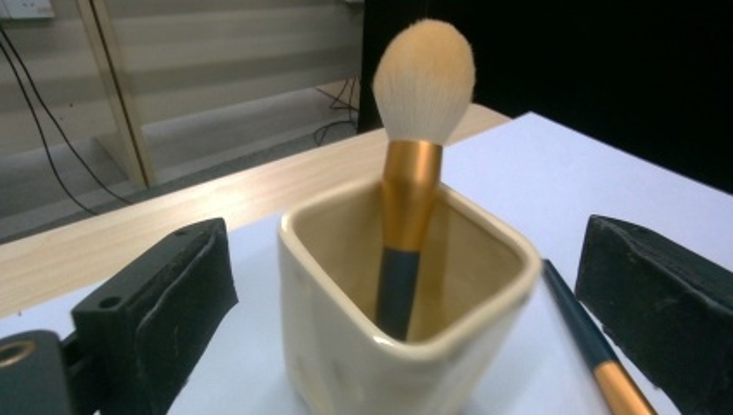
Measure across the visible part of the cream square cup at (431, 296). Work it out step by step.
True size ≈ 9.3 cm
Edges: (280, 296), (528, 296)
Size in pixels = 528 - 280 = 248 px
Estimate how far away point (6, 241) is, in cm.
107.8
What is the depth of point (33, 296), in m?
0.248
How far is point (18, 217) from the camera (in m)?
1.151
